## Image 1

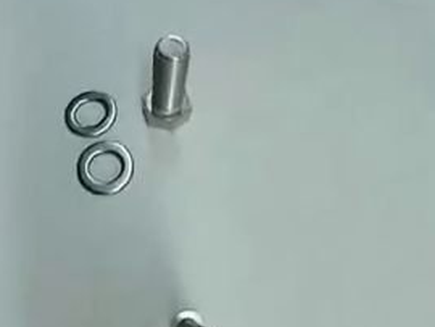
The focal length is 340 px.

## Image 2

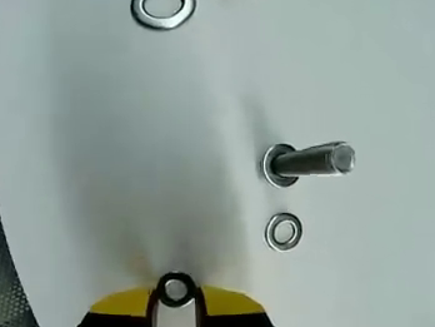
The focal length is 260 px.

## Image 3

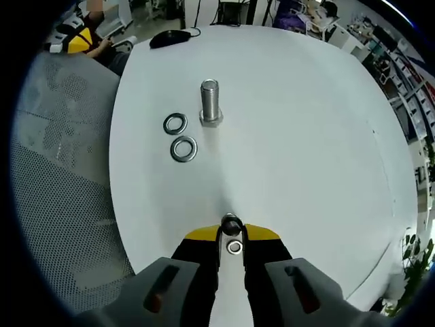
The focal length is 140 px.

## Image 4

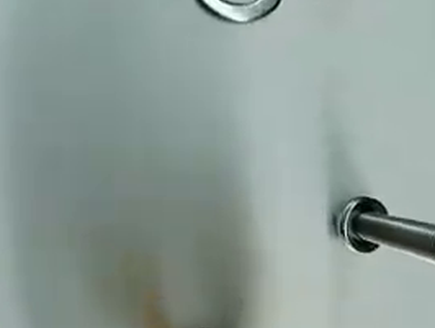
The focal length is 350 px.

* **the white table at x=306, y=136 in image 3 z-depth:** 21 cm
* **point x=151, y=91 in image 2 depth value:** 13 cm
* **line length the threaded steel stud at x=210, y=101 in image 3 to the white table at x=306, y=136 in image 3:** 16 cm
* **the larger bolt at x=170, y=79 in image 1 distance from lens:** 19 cm
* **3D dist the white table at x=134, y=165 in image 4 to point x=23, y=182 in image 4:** 5 cm
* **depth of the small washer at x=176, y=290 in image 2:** 12 cm
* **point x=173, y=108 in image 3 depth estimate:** 20 cm
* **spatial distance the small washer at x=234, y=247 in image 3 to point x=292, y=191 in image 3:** 11 cm
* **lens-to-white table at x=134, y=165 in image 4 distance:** 12 cm
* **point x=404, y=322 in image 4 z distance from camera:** 13 cm
